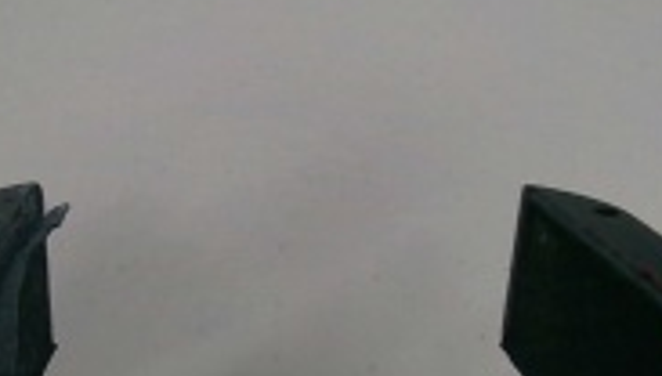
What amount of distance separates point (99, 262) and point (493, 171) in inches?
3.16

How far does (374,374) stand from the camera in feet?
0.456

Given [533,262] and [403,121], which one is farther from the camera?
[403,121]

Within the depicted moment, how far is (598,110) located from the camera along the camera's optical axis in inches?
6.94

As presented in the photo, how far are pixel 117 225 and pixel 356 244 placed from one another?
0.045 m

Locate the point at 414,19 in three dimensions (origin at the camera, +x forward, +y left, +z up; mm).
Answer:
(182, -18, 38)

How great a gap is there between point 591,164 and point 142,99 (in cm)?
9.3

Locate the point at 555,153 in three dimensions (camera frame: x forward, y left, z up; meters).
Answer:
(0.169, -0.045, 0.007)

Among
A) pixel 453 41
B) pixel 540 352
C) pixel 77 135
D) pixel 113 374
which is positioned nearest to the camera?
pixel 540 352

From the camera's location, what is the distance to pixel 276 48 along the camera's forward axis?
0.566 feet

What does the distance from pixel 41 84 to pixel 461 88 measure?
0.292 ft

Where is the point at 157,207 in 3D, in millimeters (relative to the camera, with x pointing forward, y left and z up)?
(149, 34, -4)

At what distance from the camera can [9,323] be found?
7.6 cm

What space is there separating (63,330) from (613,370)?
0.090 meters

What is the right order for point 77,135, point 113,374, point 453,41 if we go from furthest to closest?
point 453,41 > point 77,135 > point 113,374

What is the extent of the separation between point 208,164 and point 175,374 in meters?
0.043

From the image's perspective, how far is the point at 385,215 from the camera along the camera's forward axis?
6.12 inches

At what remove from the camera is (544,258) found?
0.095 m

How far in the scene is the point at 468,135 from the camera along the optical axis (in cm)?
16.8

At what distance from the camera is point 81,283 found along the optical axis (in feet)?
0.453

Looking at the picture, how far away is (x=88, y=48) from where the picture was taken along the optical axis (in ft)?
0.542

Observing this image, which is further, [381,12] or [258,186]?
[381,12]

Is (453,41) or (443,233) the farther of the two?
(453,41)
